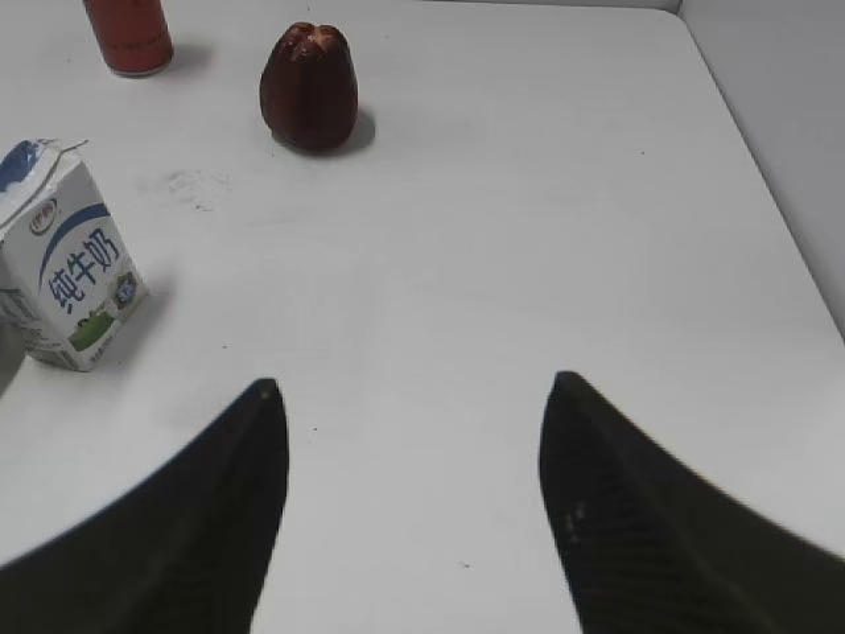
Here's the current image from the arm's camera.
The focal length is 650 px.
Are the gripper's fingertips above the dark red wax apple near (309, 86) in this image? no
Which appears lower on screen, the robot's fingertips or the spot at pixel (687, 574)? the spot at pixel (687, 574)
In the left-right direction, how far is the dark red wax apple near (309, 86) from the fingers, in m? left by 0.06 m
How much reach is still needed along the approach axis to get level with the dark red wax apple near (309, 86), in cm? roughly 31 cm
